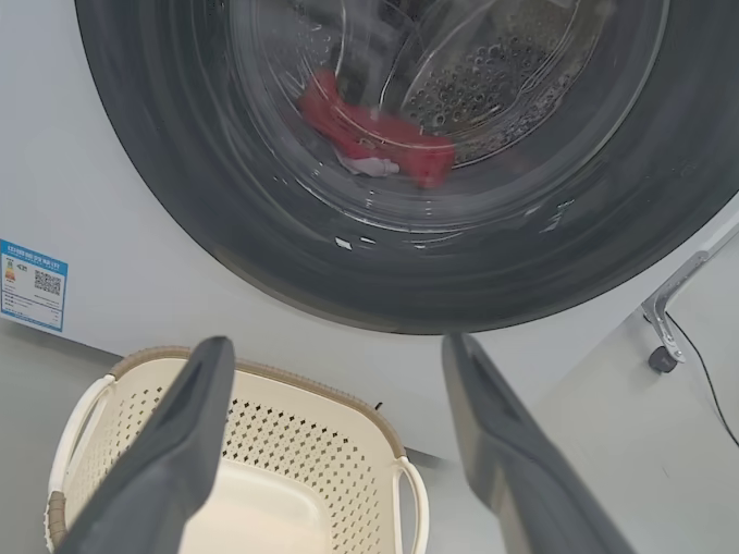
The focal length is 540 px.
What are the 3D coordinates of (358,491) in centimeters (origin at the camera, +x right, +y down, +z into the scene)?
(-1.2, 20.1, 50.6)

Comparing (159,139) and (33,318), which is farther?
(33,318)

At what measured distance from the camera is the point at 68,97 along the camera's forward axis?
1.179 feet

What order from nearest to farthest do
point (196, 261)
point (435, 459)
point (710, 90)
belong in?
point (710, 90) < point (196, 261) < point (435, 459)

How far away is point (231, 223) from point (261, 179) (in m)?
0.041

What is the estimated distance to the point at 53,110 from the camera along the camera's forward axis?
366mm

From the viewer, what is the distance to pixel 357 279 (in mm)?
423

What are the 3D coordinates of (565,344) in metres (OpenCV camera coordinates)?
(0.180, 0.063, 0.514)

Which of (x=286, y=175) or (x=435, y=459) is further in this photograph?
(x=435, y=459)

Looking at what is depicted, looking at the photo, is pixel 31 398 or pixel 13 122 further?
pixel 31 398

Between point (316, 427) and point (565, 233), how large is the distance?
0.279 metres

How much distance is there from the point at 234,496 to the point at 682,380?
1013 mm

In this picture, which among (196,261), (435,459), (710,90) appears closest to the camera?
(710,90)

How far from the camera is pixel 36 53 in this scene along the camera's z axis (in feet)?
1.115

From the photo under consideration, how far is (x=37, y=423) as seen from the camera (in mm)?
474

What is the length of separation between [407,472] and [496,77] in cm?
33.4

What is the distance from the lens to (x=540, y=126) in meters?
0.433

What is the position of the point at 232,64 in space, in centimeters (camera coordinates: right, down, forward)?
(-9.7, -14.8, 36.3)

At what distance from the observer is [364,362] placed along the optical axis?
53.4cm

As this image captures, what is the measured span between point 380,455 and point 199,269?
232 mm

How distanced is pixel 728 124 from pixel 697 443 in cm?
86.6

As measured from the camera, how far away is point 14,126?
37.4 cm

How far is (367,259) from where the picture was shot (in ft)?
1.367
